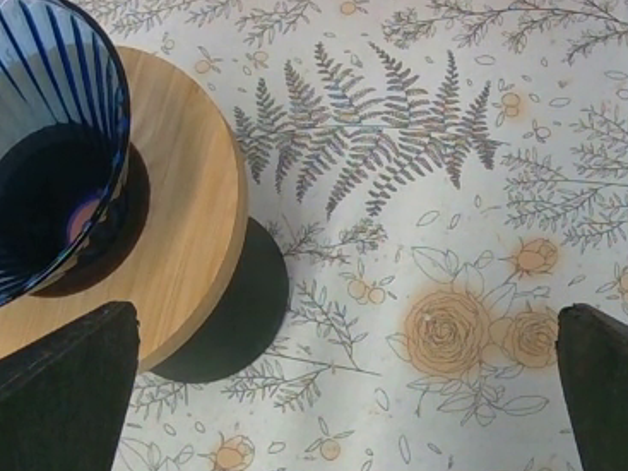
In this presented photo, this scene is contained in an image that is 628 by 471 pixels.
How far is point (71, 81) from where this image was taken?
0.758 feet

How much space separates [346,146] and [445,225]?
68mm

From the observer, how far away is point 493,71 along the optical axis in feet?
1.256

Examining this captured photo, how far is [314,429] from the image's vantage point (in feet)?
1.148

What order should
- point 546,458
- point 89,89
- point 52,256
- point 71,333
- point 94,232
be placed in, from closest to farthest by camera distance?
point 71,333
point 94,232
point 89,89
point 52,256
point 546,458

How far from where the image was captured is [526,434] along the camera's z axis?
1.080 ft

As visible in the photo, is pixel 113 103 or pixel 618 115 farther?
pixel 618 115

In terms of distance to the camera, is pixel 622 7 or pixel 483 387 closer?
pixel 483 387

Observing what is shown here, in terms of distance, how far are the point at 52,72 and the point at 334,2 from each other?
0.725 ft

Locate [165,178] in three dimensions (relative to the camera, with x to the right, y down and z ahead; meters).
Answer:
(-0.048, -0.018, 0.240)

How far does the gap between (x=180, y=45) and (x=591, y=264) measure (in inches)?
10.04

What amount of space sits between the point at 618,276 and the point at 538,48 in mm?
127

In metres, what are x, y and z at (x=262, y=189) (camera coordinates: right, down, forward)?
(-0.026, -0.024, 0.391)

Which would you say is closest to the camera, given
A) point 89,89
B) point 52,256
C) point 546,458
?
point 89,89

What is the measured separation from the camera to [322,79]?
0.402 m

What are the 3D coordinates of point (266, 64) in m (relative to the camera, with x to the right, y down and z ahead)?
(-0.026, -0.095, 0.413)

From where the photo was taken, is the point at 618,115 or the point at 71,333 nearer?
the point at 71,333

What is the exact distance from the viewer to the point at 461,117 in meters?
0.379

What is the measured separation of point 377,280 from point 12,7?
0.210 meters

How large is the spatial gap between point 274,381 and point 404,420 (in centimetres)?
6.5

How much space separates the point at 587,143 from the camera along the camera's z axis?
361 mm

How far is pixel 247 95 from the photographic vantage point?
409mm

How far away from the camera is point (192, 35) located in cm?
42.8
